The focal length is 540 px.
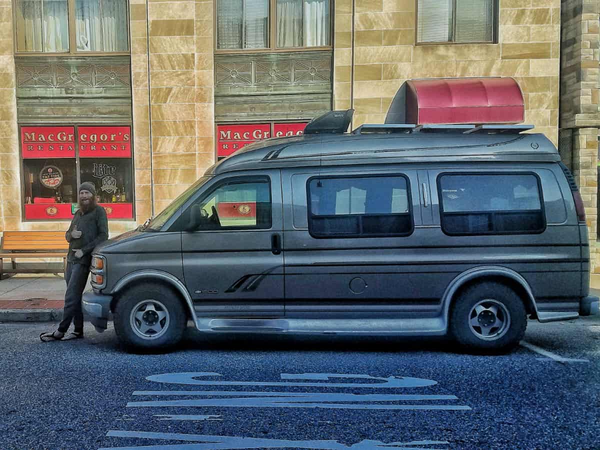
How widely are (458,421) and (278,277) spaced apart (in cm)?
245

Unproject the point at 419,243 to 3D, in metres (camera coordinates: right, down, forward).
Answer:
(1.27, 0.19, 5.74)

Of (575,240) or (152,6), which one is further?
(152,6)

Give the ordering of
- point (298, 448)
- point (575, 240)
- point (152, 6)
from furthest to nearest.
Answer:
point (152, 6) → point (575, 240) → point (298, 448)

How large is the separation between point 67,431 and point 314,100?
31.0 feet

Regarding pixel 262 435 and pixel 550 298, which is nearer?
pixel 262 435

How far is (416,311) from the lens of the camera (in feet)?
19.0

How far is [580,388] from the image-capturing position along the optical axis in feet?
15.4

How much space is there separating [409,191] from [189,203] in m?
2.38

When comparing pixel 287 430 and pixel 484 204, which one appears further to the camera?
pixel 484 204

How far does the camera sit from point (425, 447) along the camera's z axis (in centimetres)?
348

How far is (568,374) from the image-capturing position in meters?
5.08

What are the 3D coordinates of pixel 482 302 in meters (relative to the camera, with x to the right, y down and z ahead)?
(1.94, 0.82, 5.75)

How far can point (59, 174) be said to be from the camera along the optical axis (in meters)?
12.4

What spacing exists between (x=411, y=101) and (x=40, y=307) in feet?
25.7

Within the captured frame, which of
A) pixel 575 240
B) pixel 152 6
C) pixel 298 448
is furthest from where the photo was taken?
pixel 152 6

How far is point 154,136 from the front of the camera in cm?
1207

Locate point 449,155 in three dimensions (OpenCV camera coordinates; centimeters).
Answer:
(161, -75, 584)

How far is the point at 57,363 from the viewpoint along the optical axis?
5512mm

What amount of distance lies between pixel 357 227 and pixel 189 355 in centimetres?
226

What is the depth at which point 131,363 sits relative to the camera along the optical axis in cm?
548

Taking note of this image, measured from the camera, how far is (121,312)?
227 inches

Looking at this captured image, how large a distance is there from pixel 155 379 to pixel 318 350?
1890 millimetres
